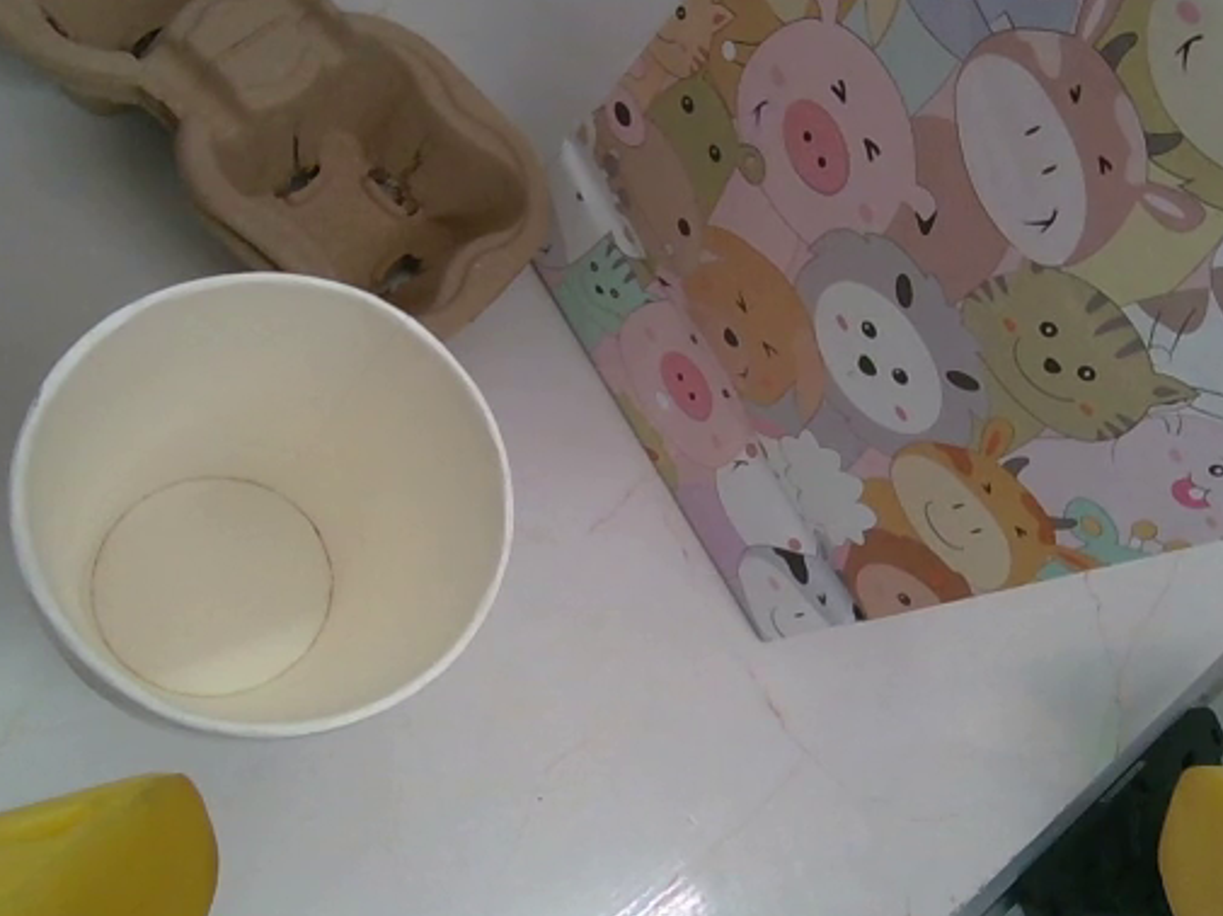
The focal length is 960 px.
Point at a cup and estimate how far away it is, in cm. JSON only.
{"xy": [262, 481], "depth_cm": 26.9}
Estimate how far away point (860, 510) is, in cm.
31.6
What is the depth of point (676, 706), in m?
0.370
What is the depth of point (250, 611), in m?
0.265
